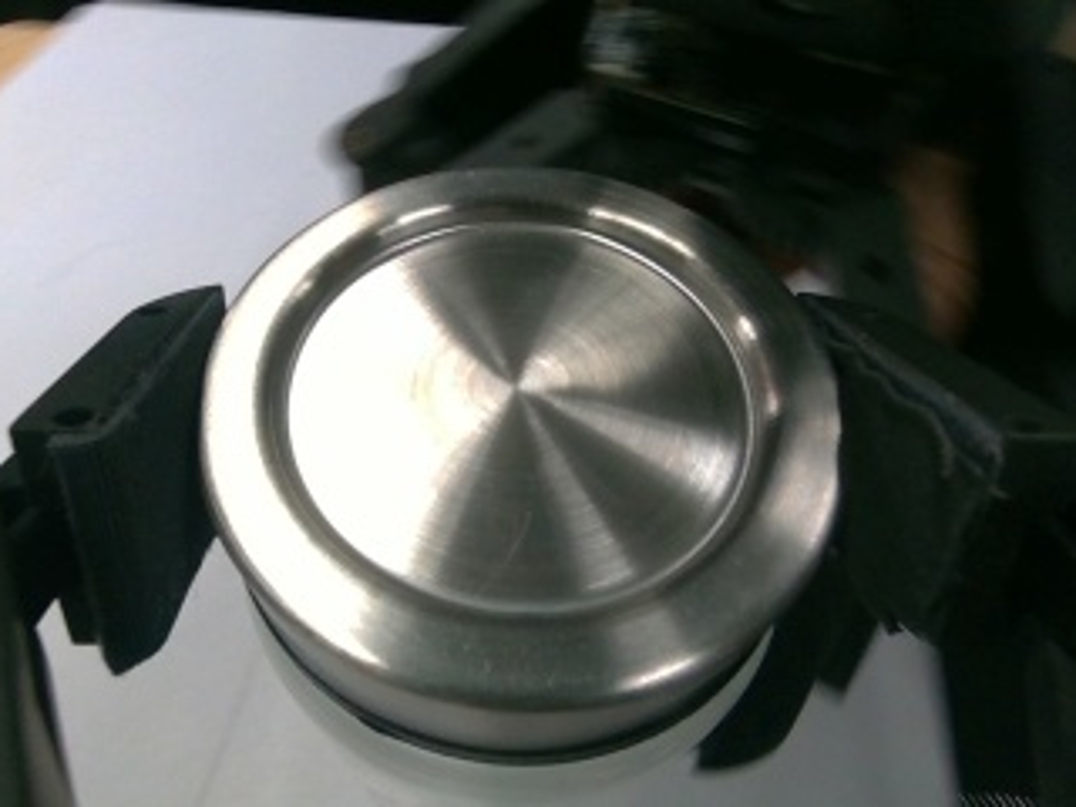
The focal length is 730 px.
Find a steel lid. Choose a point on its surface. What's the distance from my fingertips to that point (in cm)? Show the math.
Where the fingertips would meet: at (493, 372), depth: about 10.8 cm
Steel lid: at (522, 398), depth: about 8.2 cm
Forward = object depth - fingertip depth = 8.2 - 10.8 = -2.6 cm
Right of the fingertips: about 0.2 cm
Down from the fingertips: about 0.4 cm
Straight-line distance = sqrt(forward^2 + right^2 + down^2) = sqrt((-2.6)^2 + 0.2^2 + 0.4^2) = 2.6 cm
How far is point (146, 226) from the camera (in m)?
0.36
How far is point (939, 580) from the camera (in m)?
0.07
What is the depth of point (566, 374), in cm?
8.3
